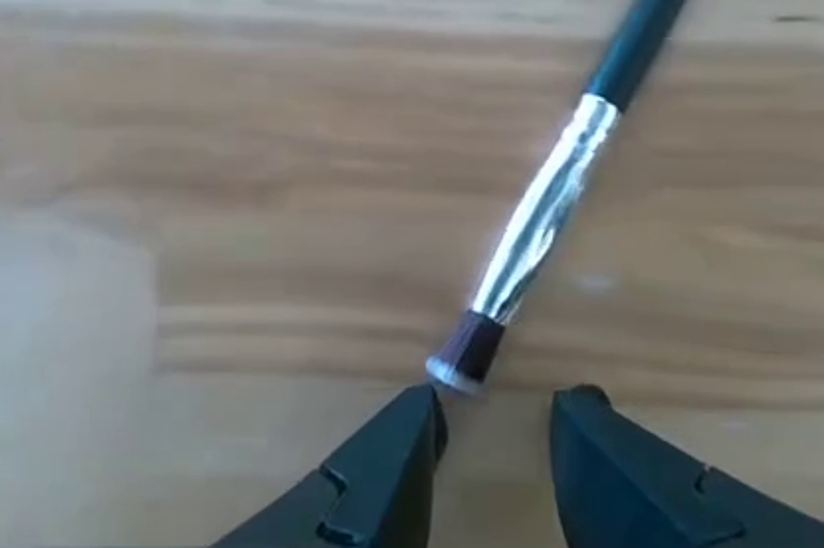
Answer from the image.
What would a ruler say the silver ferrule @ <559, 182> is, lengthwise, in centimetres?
3.8 cm
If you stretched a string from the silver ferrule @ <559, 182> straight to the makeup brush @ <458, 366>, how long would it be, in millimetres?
33 mm
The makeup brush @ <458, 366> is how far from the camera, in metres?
0.100 m
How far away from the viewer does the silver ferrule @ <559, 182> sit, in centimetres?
10.1 cm
